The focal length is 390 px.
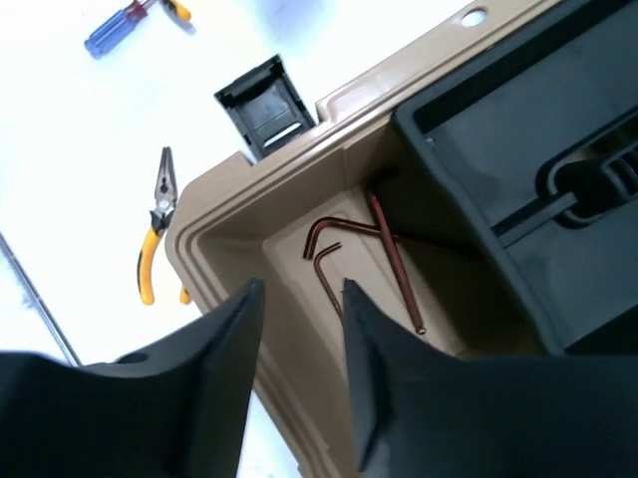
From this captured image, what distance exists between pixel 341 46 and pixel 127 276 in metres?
0.326

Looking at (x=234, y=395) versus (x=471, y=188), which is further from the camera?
(x=471, y=188)

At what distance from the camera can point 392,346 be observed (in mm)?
85

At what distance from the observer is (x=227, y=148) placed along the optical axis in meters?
0.402

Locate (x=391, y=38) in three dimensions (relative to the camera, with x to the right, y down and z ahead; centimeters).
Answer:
(7.3, -21.0, 39.3)

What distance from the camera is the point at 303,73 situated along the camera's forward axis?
1.307ft

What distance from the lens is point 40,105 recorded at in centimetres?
41.8

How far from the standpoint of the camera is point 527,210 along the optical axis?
25.0 cm

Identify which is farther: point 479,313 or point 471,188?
point 479,313

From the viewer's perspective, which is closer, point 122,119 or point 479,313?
point 479,313

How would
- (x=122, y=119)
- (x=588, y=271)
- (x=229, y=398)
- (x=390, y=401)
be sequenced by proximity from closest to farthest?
(x=390, y=401) < (x=229, y=398) < (x=588, y=271) < (x=122, y=119)

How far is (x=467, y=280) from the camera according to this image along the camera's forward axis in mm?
381

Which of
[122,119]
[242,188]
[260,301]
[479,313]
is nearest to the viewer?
[260,301]

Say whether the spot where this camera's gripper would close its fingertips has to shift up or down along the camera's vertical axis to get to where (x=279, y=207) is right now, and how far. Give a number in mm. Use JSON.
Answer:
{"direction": "up", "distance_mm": 44}

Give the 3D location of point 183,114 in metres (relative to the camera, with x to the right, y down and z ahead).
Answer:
(-0.142, -0.137, 0.406)

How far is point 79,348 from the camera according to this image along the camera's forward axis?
16.12 inches

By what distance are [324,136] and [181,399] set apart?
184 millimetres

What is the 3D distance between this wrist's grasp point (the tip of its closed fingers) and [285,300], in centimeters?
20.4

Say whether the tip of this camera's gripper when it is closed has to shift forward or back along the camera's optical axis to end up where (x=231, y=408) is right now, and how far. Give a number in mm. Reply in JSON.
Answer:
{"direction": "back", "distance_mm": 50}

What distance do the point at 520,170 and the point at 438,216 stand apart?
0.125 meters

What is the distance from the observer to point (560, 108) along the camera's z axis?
0.259m

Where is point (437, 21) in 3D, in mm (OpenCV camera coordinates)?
(119, -225, 390)

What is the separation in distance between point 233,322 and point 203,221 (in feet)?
0.457

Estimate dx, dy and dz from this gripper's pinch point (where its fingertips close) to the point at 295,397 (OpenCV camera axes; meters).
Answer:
(-0.008, 0.075, 0.082)

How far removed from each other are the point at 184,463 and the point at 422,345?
0.053 metres

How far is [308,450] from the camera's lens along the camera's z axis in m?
0.224

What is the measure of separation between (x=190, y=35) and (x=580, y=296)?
428 mm
